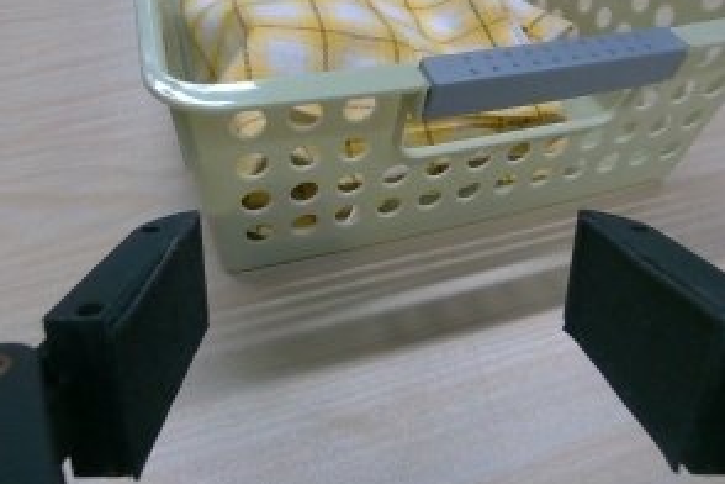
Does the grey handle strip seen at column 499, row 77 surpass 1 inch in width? No
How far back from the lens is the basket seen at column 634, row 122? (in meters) Around 0.189 meters
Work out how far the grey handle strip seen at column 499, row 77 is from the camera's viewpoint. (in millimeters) Around 134 millimeters
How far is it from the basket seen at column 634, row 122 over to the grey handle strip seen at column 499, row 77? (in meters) Around 0.085 meters
